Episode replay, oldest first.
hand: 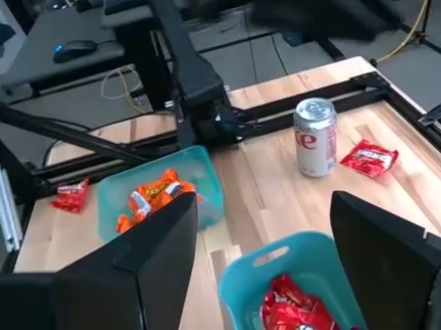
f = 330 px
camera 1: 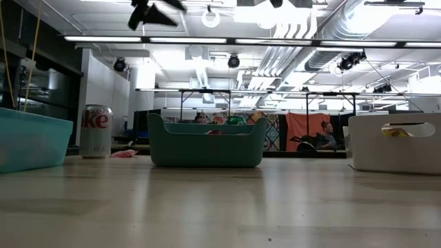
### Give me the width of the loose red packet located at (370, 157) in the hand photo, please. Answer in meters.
~0.07 m

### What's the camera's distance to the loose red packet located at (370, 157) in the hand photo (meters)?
~0.55 m

